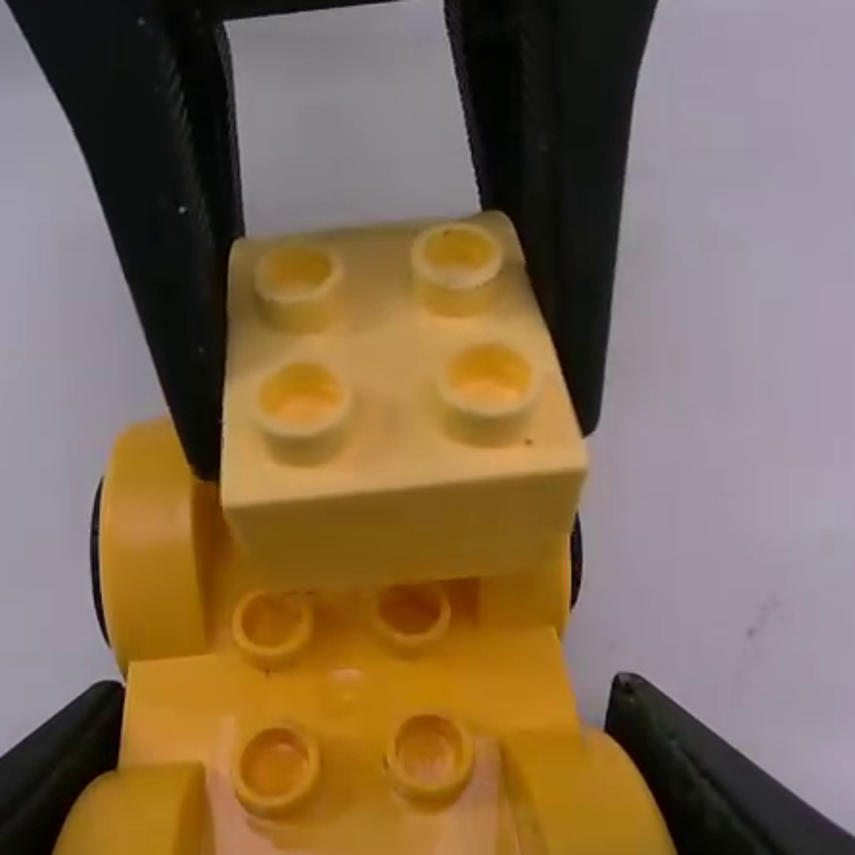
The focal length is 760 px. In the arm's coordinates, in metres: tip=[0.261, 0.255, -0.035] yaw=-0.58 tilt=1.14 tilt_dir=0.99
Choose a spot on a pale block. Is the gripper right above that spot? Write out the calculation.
Pale block: pixel (390, 399)
Going straight down, the gripper lands at: (368, 721)
Gap right in the image: about 0.002 m
Gap up in the image: about 0.015 m
Image right, in the arm's axes = (cos(yaw), sin(yaw)) = (cos(-0.58), sin(-0.58)) = (0.836, -0.548)
Image up, in the arm's axes = (-sin(yaw), cos(yaw)) = (0.548, 0.836)
Move = gap right * image right + gap up * image up = 0.002 * (0.836, -0.548) + 0.015 * (0.548, 0.836) = (0.010, 0.011) m
Goal = tip + move = (0.261, 0.255) + (0.010, 0.011) = (0.271, 0.266) m
Distance to move = sqrt(0.010^2 + 0.011^2) = 0.015 m
Lined up (within 0.02 m)? 0.015 < 0.02, so yes
